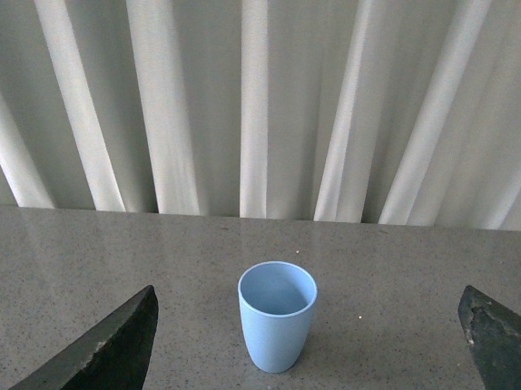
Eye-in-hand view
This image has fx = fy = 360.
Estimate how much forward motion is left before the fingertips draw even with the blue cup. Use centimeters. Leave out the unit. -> 16.3
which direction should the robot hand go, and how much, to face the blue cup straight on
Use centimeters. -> left by 0.4, down by 16.9
